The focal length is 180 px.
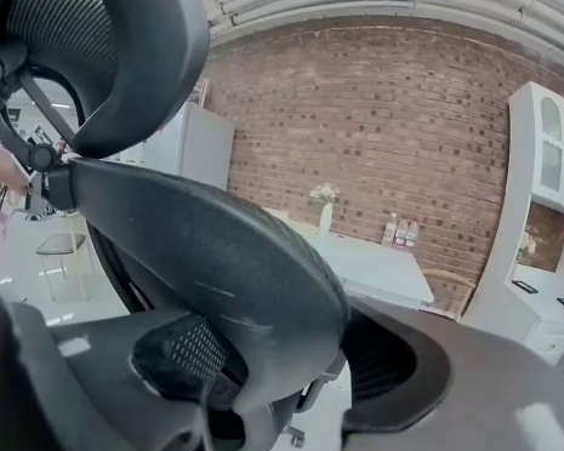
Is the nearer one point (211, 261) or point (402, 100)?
point (211, 261)

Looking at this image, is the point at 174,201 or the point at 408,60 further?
the point at 408,60

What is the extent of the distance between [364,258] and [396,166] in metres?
0.671

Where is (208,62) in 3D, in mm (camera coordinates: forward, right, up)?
(1632, -909, 1917)

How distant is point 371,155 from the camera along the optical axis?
111.8 cm

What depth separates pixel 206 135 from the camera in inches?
50.32

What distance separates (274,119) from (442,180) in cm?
134.6

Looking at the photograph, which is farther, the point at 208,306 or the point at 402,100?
the point at 402,100

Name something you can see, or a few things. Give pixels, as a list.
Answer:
- headrest [85, 16]

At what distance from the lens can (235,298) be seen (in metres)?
0.067

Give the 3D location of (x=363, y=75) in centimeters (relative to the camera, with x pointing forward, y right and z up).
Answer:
(101.5, 58.6, 108.6)

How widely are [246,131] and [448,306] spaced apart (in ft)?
7.217

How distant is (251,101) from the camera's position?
1.461 m

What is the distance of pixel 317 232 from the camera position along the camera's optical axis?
126.7cm

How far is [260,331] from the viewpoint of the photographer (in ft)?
0.237

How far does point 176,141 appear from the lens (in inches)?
43.52

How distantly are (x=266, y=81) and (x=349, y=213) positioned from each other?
1.363 m

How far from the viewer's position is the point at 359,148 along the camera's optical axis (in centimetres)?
114.5
